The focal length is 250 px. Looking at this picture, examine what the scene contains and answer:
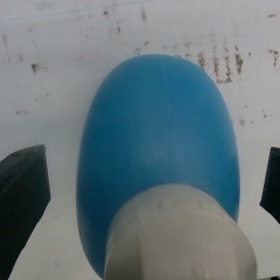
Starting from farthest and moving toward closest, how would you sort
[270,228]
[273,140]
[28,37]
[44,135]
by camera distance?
[270,228] > [273,140] > [44,135] > [28,37]

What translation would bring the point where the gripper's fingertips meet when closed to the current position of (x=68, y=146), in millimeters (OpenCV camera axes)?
(-72, -1, 120)

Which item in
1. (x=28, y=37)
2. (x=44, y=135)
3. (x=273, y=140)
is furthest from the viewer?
(x=273, y=140)

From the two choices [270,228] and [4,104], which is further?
[270,228]

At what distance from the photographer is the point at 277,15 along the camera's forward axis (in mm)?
226

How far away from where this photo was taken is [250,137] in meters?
0.250

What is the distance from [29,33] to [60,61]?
0.108 ft

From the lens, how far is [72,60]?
0.216m

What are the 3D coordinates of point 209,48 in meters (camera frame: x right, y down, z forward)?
(0.061, -0.081, 0.226)

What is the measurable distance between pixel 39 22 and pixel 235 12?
6.61 inches

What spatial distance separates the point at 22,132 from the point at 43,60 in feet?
0.221

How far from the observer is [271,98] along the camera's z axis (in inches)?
9.57

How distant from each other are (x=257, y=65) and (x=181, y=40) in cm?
7.4

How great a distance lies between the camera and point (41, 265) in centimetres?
25.9

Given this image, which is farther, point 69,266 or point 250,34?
point 69,266

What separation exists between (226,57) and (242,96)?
39mm

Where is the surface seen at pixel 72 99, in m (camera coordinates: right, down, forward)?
(-0.060, -0.036, 0.224)

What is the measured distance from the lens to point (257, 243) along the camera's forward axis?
0.916 ft

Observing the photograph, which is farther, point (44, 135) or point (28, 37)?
point (44, 135)

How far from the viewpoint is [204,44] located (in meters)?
0.225

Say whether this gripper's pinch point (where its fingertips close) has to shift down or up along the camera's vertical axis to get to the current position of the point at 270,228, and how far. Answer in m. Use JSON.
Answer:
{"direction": "down", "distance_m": 0.088}

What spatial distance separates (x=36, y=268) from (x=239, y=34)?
304 mm

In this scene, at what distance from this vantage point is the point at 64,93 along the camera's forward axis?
22.1 centimetres

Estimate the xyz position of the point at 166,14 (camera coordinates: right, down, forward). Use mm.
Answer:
(22, -107, 216)

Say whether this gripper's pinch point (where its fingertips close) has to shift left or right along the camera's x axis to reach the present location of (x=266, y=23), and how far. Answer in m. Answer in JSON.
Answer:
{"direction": "right", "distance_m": 0.106}

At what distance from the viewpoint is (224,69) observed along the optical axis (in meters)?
0.232

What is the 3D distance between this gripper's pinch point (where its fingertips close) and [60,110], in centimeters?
14.0
